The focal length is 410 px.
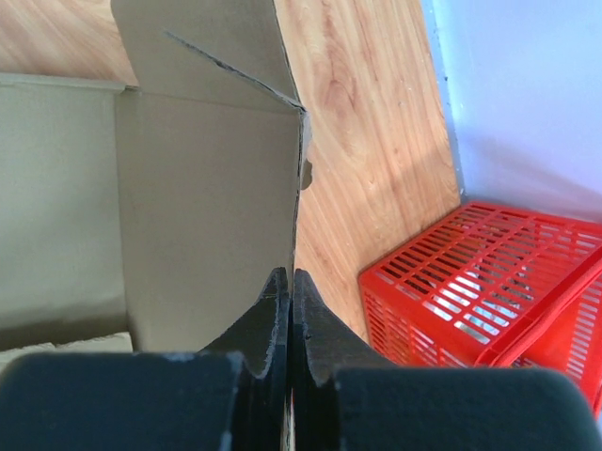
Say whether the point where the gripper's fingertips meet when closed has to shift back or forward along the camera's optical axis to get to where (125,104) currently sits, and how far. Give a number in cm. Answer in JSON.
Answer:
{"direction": "forward", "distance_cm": 16.4}

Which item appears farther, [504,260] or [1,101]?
[504,260]

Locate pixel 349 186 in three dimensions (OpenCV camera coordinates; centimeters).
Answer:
(6.1, -5.0, 52.2)

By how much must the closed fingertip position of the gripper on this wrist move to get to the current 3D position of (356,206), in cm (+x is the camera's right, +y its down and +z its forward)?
(7.7, -4.4, 39.3)

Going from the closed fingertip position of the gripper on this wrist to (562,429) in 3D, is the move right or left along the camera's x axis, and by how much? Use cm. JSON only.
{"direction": "right", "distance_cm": 2.3}

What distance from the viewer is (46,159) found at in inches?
12.67

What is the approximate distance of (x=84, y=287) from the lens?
0.37m

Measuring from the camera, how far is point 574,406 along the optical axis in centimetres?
3.1

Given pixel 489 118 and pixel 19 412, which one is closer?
pixel 19 412

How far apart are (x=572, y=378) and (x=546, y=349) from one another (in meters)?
0.06

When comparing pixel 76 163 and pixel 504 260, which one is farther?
pixel 504 260

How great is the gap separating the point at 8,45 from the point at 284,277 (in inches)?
11.57

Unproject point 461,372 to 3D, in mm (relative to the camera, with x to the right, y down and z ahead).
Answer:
(13, 12, 33)

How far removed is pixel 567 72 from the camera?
1.471ft

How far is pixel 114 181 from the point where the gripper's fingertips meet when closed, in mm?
268

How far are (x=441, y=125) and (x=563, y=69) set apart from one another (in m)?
0.16

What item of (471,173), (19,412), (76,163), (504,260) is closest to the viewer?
(19,412)

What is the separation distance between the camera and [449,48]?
542 millimetres

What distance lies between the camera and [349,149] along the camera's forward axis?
0.50 meters

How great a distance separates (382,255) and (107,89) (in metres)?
0.42

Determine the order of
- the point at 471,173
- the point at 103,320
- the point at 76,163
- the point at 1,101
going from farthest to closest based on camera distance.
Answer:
the point at 471,173, the point at 103,320, the point at 76,163, the point at 1,101

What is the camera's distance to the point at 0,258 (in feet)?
1.06

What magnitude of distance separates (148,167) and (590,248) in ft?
1.69

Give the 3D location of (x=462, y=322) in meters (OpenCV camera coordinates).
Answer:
(0.178, 0.108, 0.450)

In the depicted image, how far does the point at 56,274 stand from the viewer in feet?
1.15

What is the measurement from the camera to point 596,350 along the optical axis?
627 mm

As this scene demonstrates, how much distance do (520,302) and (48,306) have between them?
18.77 inches
